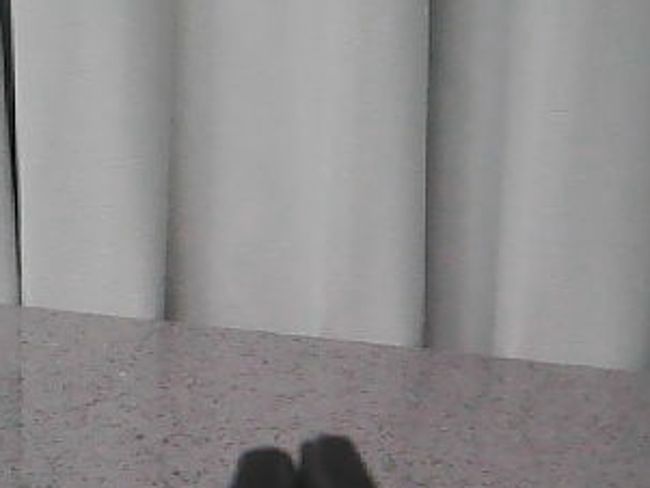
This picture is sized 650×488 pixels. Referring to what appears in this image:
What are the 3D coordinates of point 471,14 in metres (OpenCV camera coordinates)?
(0.086, -0.136, 0.625)

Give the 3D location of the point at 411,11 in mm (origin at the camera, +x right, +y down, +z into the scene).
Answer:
(50, -134, 612)

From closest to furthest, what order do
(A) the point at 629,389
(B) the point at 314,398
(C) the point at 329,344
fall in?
(B) the point at 314,398 < (A) the point at 629,389 < (C) the point at 329,344

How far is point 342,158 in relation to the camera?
632mm

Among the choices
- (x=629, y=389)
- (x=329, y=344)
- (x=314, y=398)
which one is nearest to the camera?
(x=314, y=398)

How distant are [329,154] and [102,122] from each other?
0.463ft

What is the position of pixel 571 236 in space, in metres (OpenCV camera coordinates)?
(0.145, -0.005, 0.629)

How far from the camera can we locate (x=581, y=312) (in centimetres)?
64.1

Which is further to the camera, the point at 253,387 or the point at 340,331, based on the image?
the point at 340,331

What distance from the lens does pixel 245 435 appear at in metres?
0.531

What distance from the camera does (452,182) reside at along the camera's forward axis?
0.650 metres

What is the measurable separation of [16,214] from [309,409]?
0.249m

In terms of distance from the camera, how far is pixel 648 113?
61.5 cm

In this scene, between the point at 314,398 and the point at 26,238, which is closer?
the point at 314,398

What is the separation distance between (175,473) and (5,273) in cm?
25.8

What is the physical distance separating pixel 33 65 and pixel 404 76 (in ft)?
0.739

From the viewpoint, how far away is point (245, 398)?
0.573m

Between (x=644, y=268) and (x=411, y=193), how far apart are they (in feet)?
0.478

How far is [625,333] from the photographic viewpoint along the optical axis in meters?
0.644

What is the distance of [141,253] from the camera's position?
2.198 feet

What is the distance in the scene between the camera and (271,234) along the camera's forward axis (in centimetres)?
67.3

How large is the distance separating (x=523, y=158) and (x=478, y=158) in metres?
0.030
